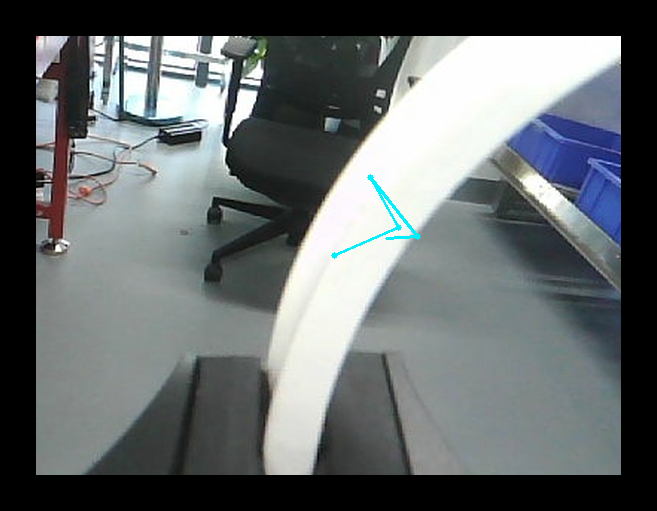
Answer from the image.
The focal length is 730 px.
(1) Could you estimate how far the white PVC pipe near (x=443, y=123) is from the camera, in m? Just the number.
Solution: 0.08
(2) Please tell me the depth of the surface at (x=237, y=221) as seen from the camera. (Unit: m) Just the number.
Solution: 2.45
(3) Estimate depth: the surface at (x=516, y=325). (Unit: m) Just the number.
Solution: 2.29
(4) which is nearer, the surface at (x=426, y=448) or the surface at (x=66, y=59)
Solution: surface at (x=426, y=448)
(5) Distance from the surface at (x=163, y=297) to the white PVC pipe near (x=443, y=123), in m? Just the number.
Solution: 1.97
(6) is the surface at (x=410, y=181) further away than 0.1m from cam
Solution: No
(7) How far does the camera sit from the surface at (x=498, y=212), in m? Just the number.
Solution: 2.94
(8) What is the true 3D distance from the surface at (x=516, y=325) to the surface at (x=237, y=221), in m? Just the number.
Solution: 0.93
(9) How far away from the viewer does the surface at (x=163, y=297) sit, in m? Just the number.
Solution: 2.00
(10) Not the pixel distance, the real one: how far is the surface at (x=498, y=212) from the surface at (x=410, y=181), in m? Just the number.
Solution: 2.94
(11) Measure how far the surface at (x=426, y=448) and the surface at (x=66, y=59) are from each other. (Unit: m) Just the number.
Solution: 1.86
